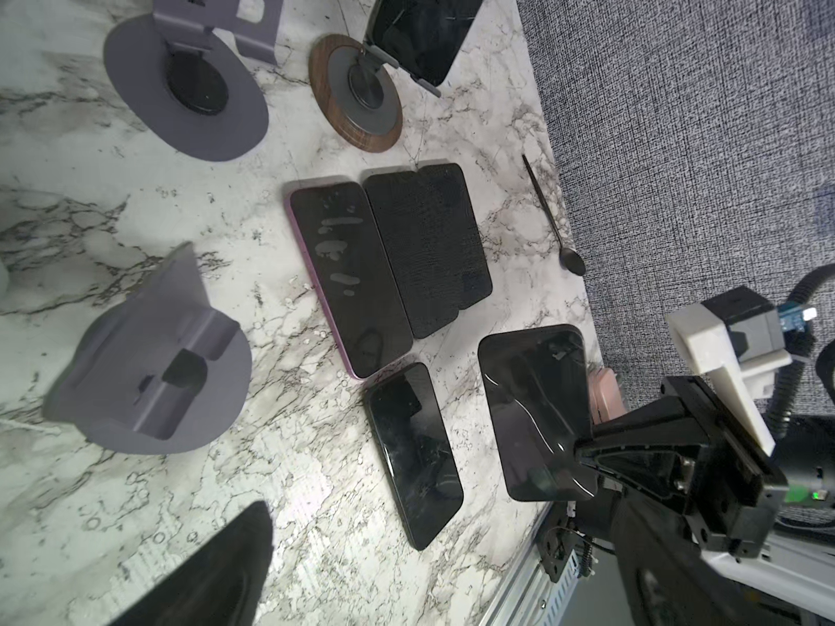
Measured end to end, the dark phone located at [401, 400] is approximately 14.5 centimetres.
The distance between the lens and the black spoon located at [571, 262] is 58.4 centimetres.
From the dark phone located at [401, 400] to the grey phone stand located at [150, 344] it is 20.3 centimetres.
